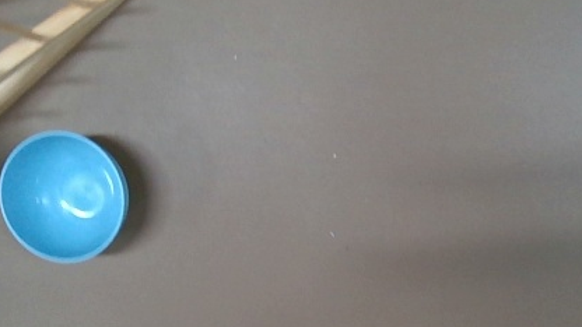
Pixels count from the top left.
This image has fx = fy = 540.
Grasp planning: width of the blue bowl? 13.5 cm
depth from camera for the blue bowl 58.5 cm
